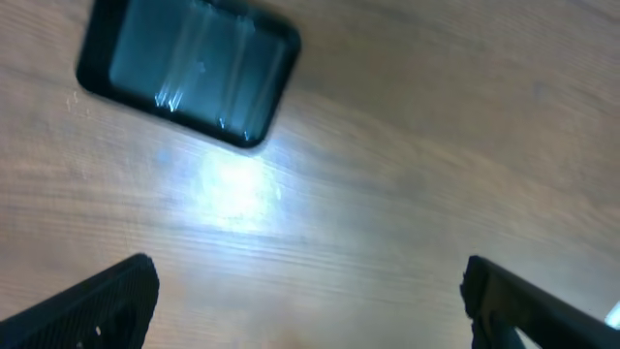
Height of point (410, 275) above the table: 0 millimeters
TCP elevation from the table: 272 millimeters
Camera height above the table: 360 millimeters
